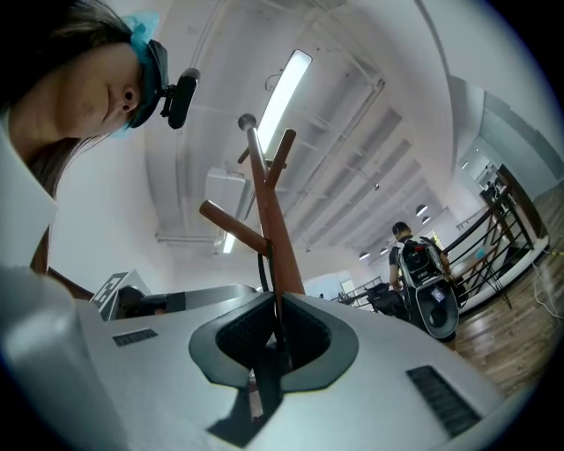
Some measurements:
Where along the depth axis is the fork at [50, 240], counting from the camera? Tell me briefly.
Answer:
No fork in view, so I can't say.
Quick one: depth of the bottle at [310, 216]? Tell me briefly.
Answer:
No bottle in view, so I can't say.
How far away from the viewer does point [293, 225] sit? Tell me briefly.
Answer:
About 4.11 m from the camera.
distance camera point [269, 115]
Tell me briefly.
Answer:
1.18 m or so.
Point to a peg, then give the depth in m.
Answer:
[230, 227], 0.13 m
